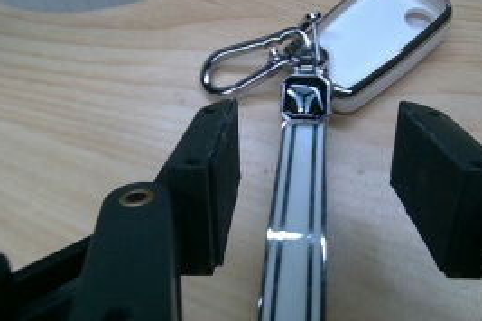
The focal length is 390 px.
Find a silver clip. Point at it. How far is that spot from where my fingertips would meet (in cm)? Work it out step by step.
Where the fingertips would meet: at (315, 141), depth ≈ 11.2 cm
Silver clip: at (286, 42), depth ≈ 16.2 cm
Ahead = object depth - fingertip depth = 16.2 - 11.2 = 5.0 cm
Right of the fingertips ≈ -0.8 cm
Down from the fingertips ≈ -3.8 cm
Distance = sqrt(ahead^2 + right^2 + down^2) = sqrt(5.0^2 + (-0.8)^2 + (-3.8)^2) = 6.3 cm
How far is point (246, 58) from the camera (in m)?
0.167
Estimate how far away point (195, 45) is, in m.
0.172
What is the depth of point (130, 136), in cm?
14.9
